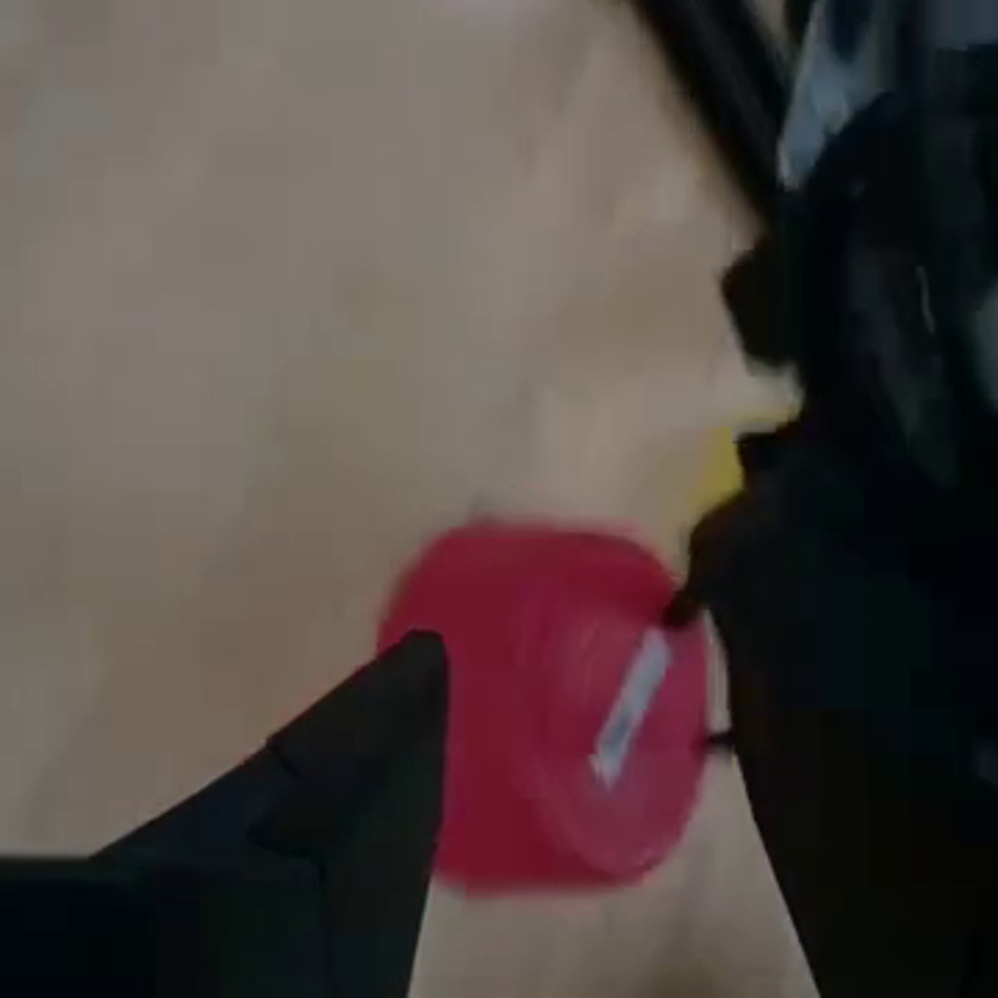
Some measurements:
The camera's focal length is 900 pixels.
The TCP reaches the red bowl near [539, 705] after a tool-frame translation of 0.00 m left, 0.07 m down and 0.11 m forward.
